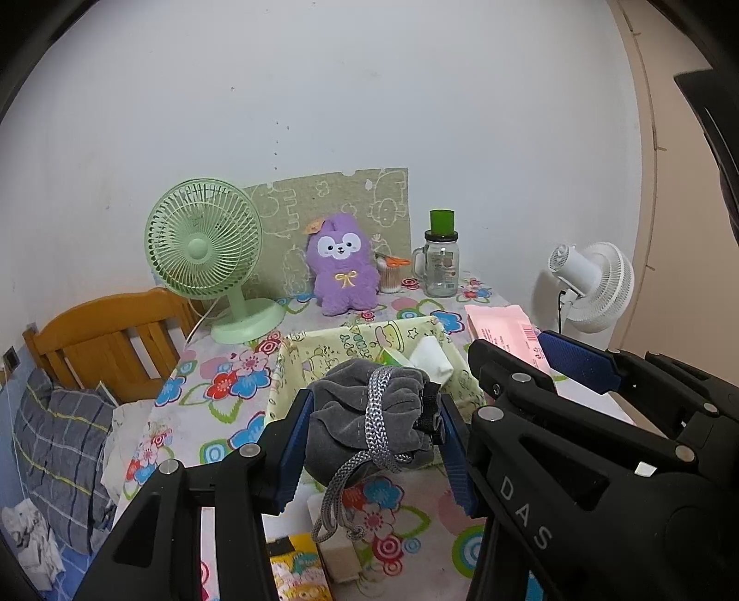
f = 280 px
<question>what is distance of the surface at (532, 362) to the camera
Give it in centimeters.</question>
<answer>Around 12.8 cm</answer>
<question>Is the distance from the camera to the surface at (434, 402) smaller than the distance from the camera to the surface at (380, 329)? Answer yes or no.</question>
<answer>Yes</answer>
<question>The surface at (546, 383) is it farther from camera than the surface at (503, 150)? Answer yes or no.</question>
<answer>No</answer>
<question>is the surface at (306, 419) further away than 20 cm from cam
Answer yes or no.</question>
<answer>No</answer>
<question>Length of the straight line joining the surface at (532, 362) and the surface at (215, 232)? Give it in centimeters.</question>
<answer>Around 44.0 cm</answer>
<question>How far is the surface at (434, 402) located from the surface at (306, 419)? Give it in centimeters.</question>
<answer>Around 4.6 cm</answer>
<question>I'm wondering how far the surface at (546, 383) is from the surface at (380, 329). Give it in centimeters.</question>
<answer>Around 27.2 cm</answer>
